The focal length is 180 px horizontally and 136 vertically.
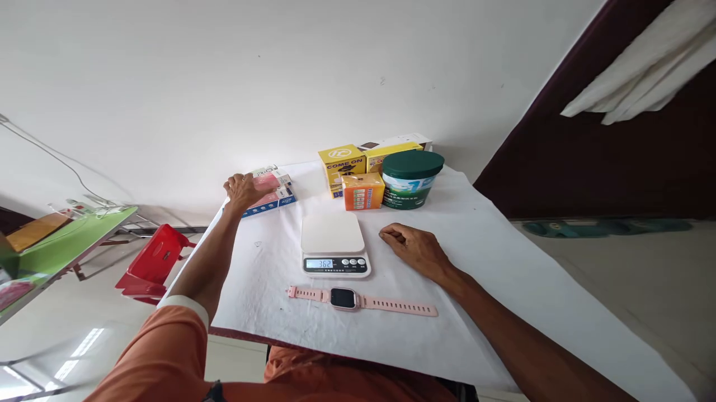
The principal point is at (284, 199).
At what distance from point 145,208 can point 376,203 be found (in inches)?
61.47

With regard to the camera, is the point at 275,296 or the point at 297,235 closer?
the point at 275,296

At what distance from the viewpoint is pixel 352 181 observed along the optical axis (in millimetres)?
426

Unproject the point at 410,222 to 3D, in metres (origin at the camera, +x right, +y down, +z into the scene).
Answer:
(0.289, 0.071, 0.412)

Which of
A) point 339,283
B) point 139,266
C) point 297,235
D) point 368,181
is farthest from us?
point 139,266

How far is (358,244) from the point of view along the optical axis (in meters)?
0.365

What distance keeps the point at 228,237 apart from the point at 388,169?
0.371 m

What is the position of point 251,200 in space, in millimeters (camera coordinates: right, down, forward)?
(-77, 3, 424)

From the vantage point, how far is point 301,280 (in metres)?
0.366

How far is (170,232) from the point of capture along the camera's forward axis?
3.169 feet

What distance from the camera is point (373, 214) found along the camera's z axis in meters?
0.455

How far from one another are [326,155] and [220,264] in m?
0.402

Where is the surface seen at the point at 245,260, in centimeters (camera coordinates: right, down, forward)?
(-9.6, 19.8, 44.0)

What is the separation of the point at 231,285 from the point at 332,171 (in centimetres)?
42.1

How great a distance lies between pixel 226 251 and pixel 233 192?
18.7cm

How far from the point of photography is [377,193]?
0.413m

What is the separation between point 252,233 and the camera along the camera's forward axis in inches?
19.80

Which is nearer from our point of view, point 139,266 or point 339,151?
point 339,151

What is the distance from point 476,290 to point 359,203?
268 millimetres

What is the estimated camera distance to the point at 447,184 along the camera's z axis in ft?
1.523

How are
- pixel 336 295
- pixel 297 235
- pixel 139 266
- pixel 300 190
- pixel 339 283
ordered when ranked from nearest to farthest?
pixel 336 295
pixel 339 283
pixel 297 235
pixel 300 190
pixel 139 266

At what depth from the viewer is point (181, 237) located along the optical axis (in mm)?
1082

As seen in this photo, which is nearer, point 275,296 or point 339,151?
point 275,296
